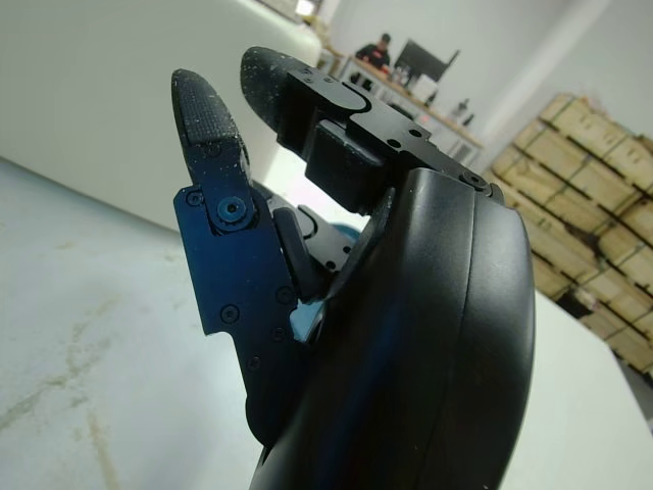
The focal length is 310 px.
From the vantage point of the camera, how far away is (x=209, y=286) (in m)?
0.07

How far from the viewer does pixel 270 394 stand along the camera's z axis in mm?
67
